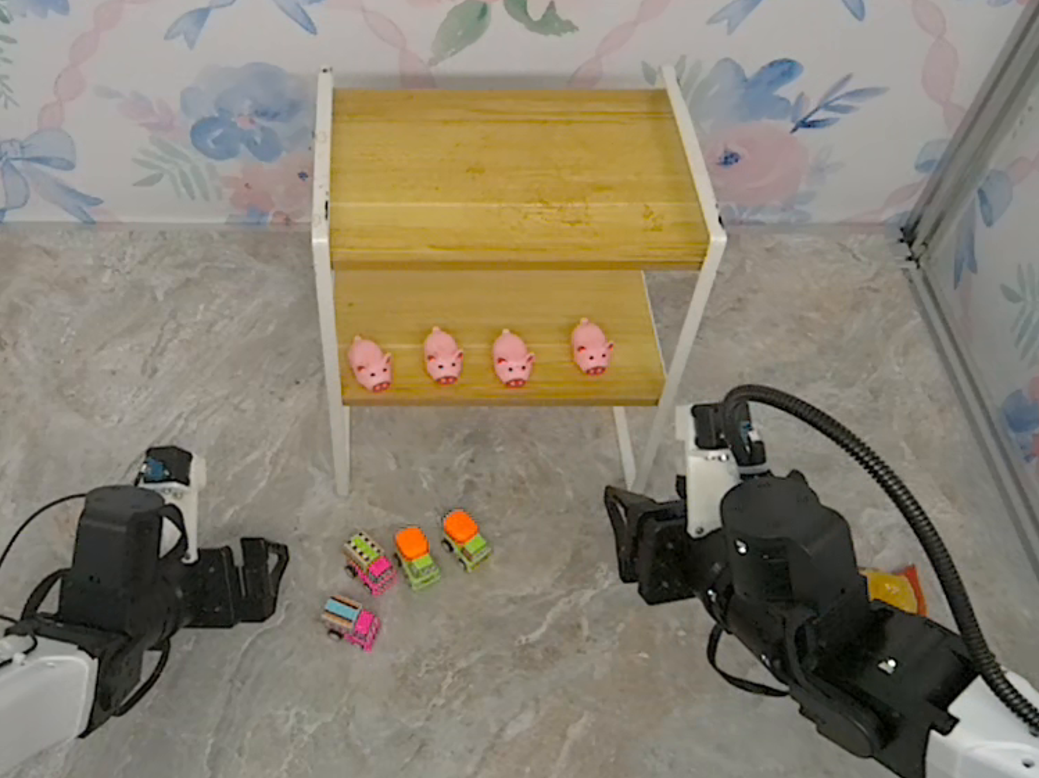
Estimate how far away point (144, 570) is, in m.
0.739
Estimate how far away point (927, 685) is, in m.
0.561
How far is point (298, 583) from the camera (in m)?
0.952
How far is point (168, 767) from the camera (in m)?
0.851
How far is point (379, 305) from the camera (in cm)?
94.4
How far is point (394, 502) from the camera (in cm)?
100.1
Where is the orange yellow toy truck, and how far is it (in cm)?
(461, 538), 94.6 cm
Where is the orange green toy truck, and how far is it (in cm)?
(412, 551), 93.6 cm
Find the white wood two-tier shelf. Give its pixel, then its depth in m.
(475, 246), 0.762 m
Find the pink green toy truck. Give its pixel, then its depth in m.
(366, 562), 0.930 m
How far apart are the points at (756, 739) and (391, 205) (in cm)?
53.9
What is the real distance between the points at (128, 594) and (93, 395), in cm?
40.3
